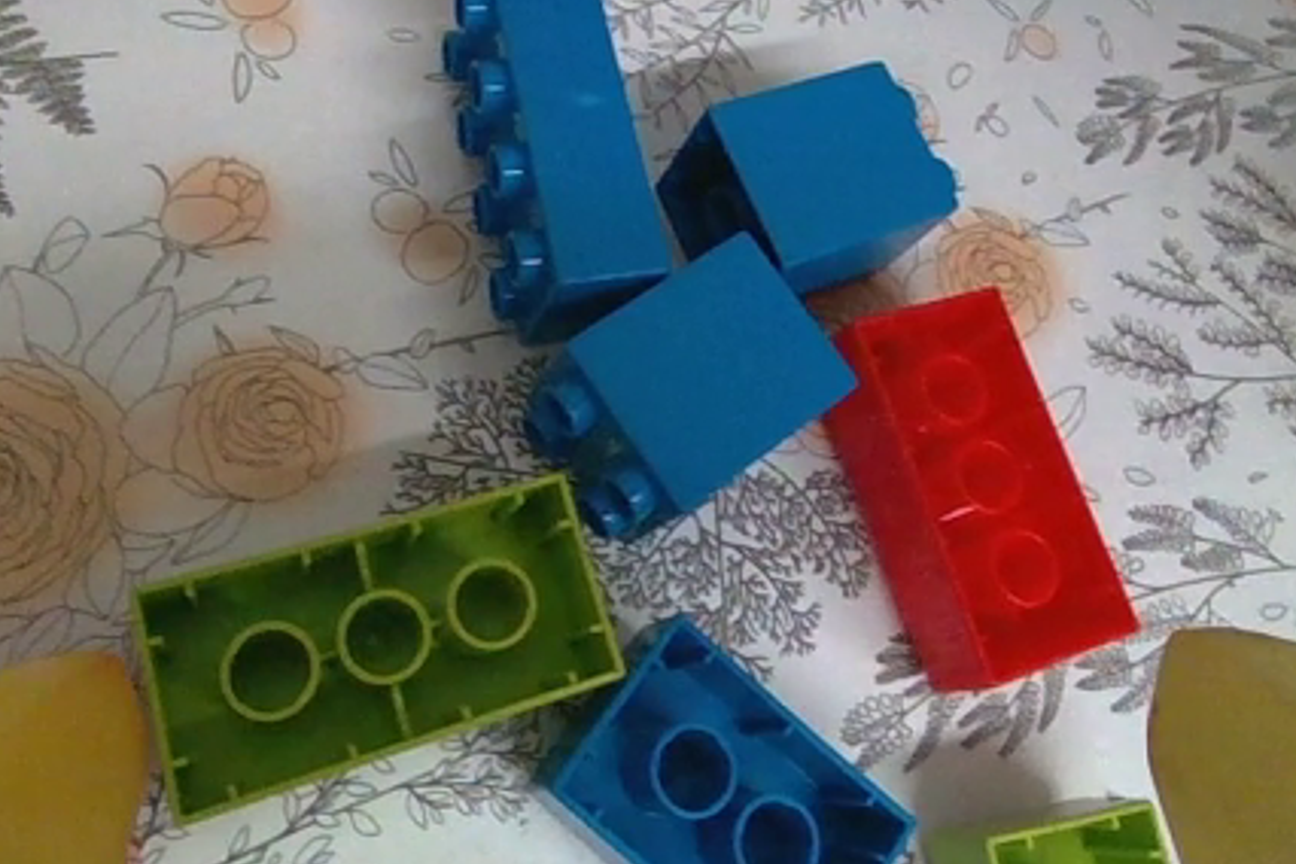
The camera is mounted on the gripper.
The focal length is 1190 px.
Which is safer from a crop that removes the bottom part of the photo, the blue brick at (x=728, y=801) or the upside-down lime brick at (x=378, y=634)?
A. the blue brick
B. the upside-down lime brick
B
If the picture were rotated 90 degrees to the left, would the blue brick at (x=728, y=801) sit above or below the red brick at (x=978, y=482)?
A. below
B. above
A
If you rotated the image a full 360 degrees, which side of the red brick at (x=978, y=482) would the blue brick at (x=728, y=801) be on, left or right?
A. left
B. right
A
